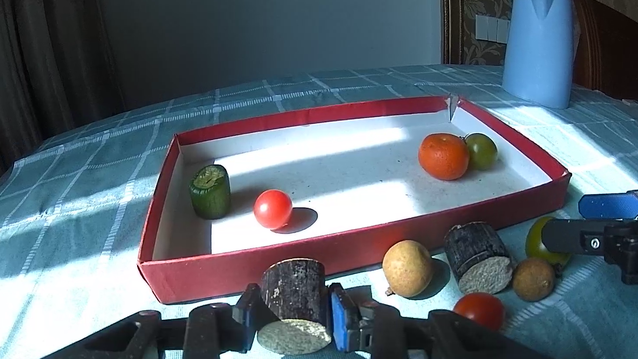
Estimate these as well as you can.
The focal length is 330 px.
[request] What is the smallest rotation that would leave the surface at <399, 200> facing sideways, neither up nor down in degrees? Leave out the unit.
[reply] 88
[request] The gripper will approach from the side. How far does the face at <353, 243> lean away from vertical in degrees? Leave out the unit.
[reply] 1
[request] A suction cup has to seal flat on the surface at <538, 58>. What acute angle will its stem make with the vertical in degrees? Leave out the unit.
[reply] 85
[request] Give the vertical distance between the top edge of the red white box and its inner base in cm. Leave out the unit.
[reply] 3.1
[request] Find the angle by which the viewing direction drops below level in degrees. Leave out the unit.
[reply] 31
